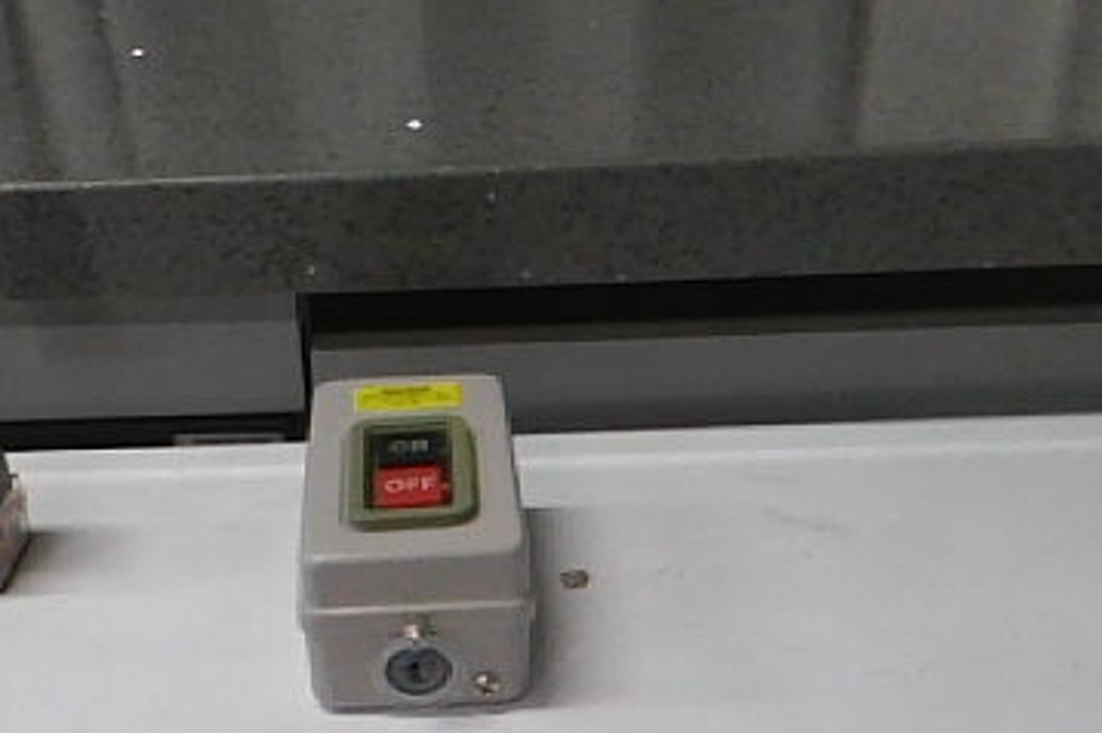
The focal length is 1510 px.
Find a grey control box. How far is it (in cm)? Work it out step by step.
Pixel: (414, 602)
Opposite edges: (303, 546), (528, 539)
Size in the image = sqrt((528 - 303)**2 + (546 - 539)**2) = 225 px
True size ~ 5.5 cm
Depth = focal length * true size / size in the image = 1510 * 5.5 / 225 = 36.9 cm
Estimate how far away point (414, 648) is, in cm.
37.9
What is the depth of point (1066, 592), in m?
0.42
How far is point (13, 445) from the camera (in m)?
0.54
